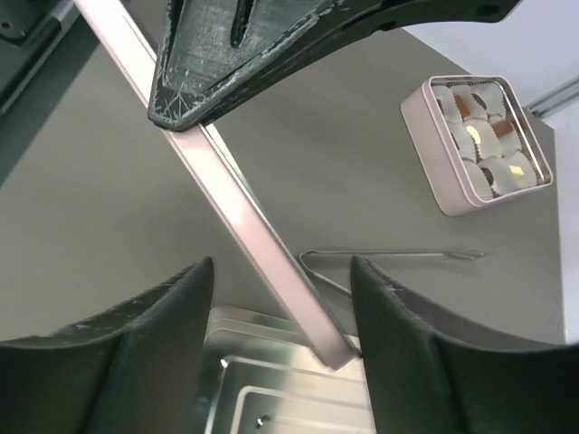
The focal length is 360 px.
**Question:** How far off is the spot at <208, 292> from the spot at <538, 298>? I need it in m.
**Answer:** 0.545 m.

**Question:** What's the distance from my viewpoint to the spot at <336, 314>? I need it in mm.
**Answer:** 374 mm.

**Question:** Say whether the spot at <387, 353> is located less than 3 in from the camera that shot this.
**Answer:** No.

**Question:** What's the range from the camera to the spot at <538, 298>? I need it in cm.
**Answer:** 50.9 cm.

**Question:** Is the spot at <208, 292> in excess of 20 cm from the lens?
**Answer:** No.

